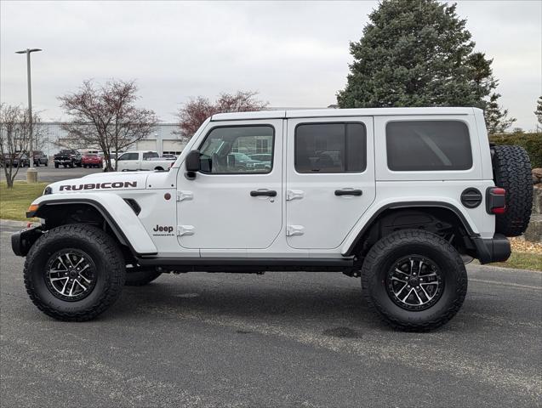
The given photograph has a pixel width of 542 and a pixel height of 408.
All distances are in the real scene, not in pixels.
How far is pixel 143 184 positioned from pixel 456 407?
3268 millimetres

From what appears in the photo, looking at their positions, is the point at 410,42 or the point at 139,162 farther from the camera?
the point at 139,162

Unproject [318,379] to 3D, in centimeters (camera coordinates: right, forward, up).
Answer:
(33, 368, -121)

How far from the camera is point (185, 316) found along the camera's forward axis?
207 inches

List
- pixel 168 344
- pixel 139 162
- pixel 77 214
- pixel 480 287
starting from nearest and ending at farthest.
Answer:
pixel 168 344, pixel 77 214, pixel 480 287, pixel 139 162

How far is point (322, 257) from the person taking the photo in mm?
4848

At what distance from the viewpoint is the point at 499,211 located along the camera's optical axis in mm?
4605

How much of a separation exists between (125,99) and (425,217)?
1942 cm

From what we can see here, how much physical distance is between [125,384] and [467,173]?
327cm

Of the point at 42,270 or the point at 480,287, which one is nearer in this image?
the point at 42,270

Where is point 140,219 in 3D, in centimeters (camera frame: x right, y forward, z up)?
(-122, 502, -15)

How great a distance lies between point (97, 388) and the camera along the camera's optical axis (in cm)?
355

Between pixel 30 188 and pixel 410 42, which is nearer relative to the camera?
pixel 410 42

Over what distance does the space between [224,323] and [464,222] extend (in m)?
2.35

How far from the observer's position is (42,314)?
5.33 metres

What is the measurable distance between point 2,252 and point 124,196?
515 centimetres

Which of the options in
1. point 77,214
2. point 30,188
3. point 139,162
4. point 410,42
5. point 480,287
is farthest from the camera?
point 139,162

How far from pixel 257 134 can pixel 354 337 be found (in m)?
2.03

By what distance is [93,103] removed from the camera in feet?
71.6

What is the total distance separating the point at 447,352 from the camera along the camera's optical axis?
422cm

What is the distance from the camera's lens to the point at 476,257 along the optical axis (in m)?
4.92

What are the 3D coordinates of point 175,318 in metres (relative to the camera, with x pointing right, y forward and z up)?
(-0.93, 5.19, -1.11)

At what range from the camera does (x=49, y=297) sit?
5.08 metres
